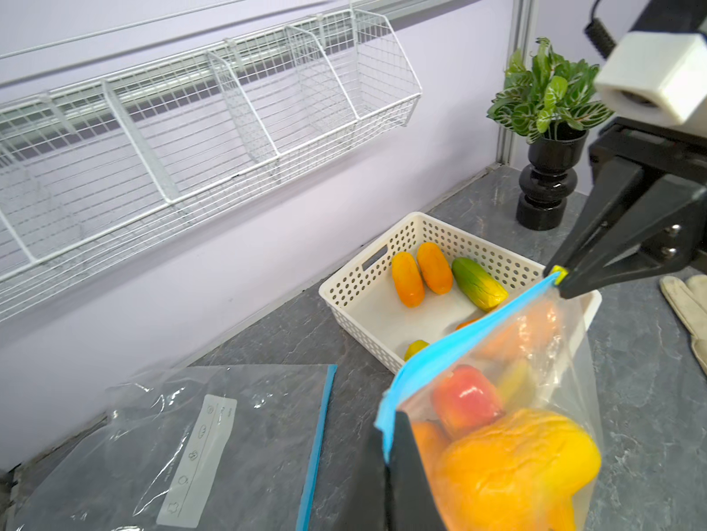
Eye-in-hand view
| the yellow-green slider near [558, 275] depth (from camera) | 17 centimeters |
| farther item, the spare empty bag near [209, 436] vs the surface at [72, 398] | the surface at [72, 398] |
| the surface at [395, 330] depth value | 51 centimeters |
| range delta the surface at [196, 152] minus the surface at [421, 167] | -26 centimeters |
